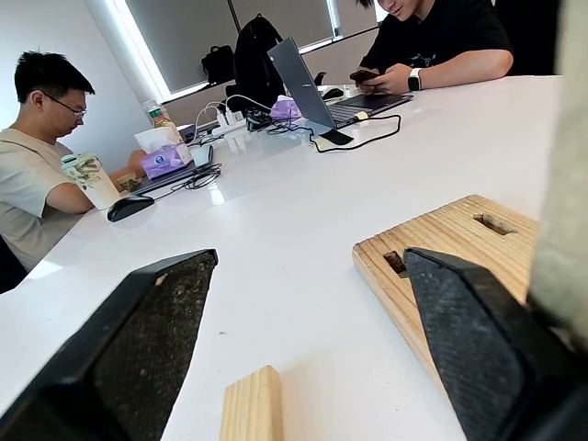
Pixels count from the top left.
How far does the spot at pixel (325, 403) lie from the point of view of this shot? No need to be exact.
approximately 7 in
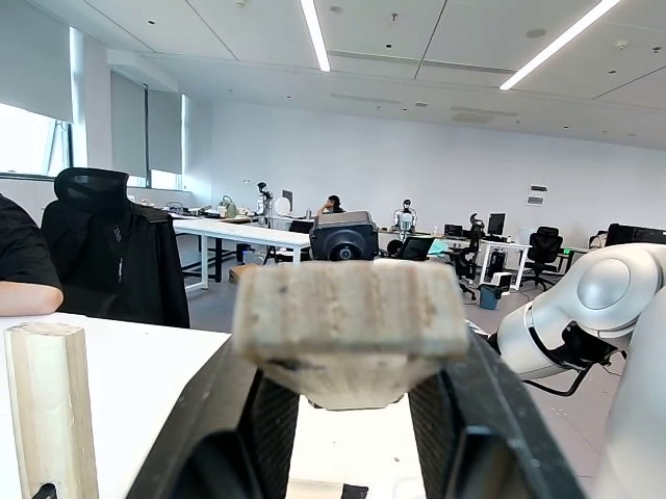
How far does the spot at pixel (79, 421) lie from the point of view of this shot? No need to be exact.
approximately 8 in
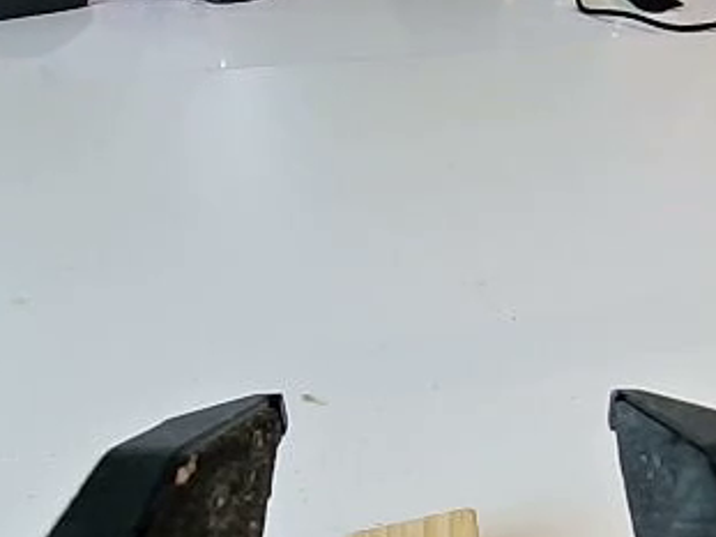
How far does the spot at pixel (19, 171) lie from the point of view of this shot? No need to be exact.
approximately 16 in
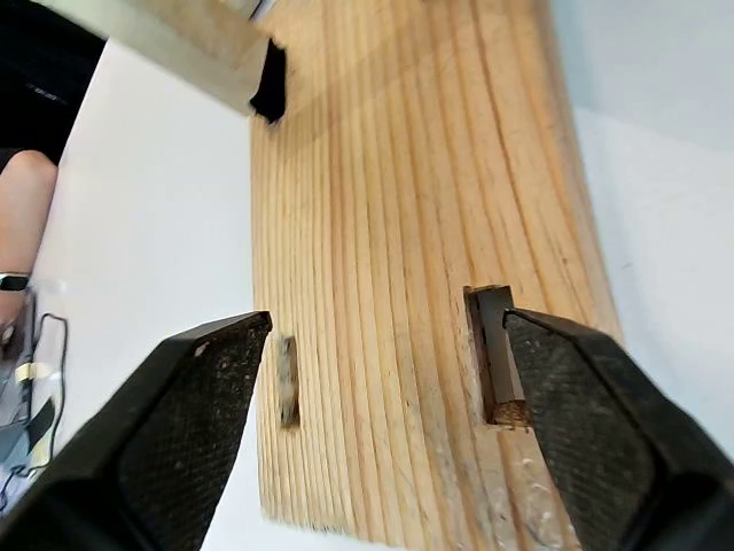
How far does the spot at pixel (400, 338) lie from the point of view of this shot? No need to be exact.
approximately 5 in
